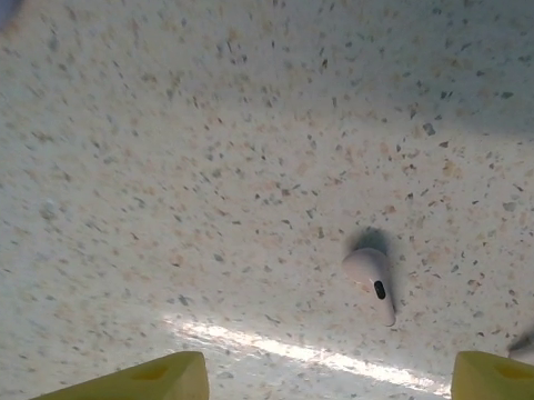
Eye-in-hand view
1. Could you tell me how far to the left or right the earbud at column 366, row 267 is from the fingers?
Right: 0.014 meters
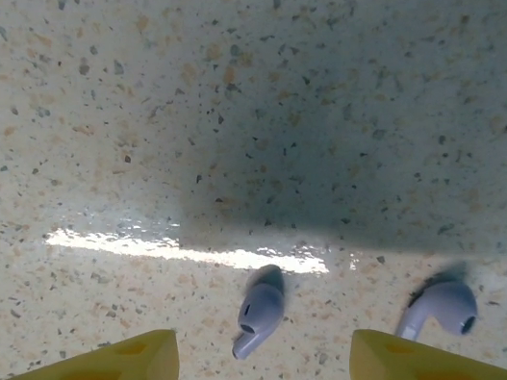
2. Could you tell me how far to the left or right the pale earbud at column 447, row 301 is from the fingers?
Right: 0.055 meters
